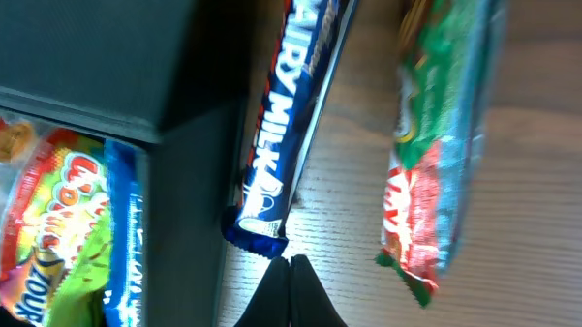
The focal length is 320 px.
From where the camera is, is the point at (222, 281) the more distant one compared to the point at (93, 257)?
yes
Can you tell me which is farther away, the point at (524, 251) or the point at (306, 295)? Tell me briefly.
The point at (524, 251), I'd say.
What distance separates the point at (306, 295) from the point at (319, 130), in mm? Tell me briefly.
Somewhere around 94 millimetres.
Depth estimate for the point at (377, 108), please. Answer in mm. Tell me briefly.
Around 142 millimetres.
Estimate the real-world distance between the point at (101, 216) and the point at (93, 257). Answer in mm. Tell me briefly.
Roughly 27 millimetres in a straight line.
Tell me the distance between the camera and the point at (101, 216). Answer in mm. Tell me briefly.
About 157 millimetres from the camera.
